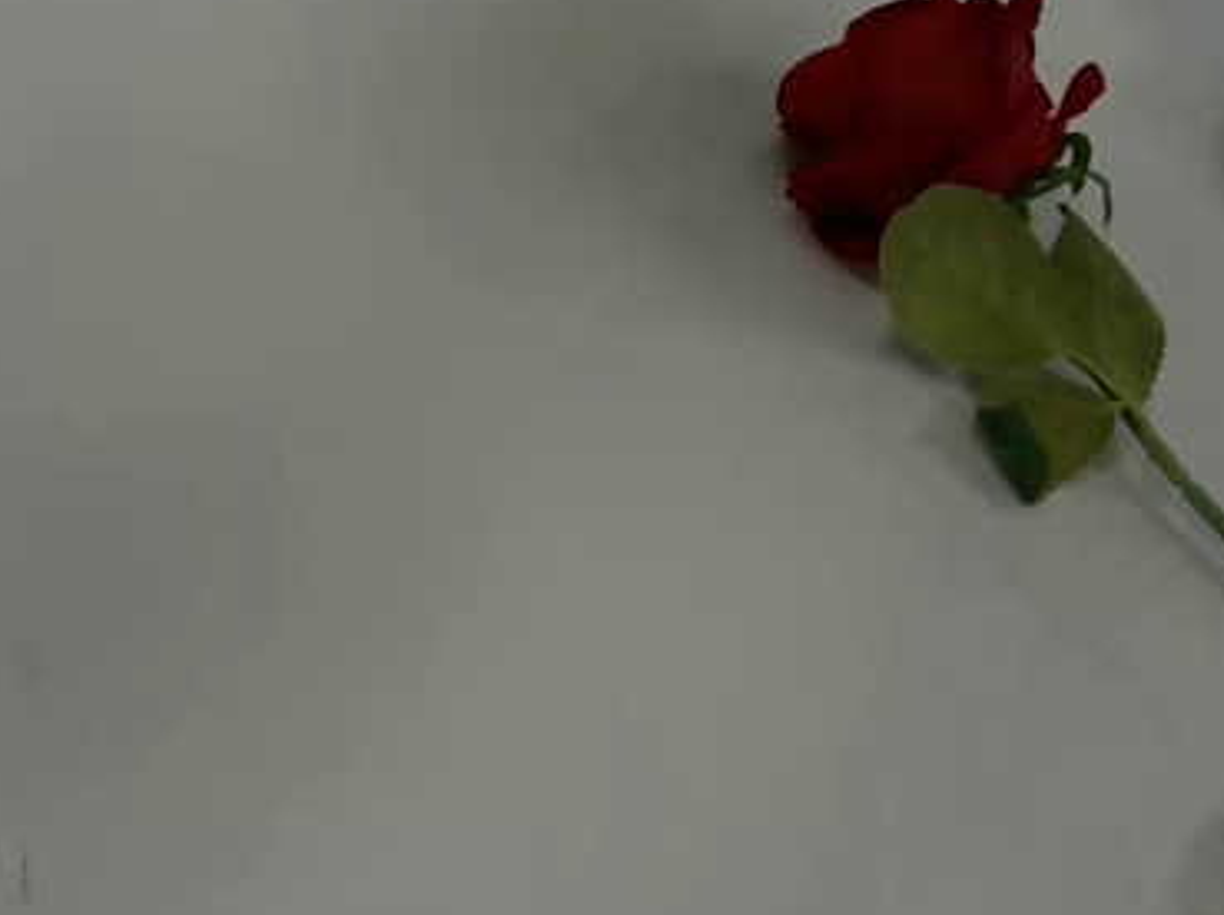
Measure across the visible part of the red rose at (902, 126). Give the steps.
Actual span ~ 7.3 cm
Opposite edges: (793, 200), (1033, 40)
Apparent span = sqrt((1033 - 793)**2 + (200 - 40)**2) = 288 px
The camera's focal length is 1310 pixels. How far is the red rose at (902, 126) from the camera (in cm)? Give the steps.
Distance = focal length * actual span / apparent span = 1310 * 7.3 / 288 = 33.2 cm
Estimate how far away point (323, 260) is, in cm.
30.7
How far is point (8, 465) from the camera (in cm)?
25.9
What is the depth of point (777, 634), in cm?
29.7
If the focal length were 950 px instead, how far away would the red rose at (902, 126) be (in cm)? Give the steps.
Distance = focal length * actual span / apparent span = 950 * 7.3 / 288 = 24.1 cm
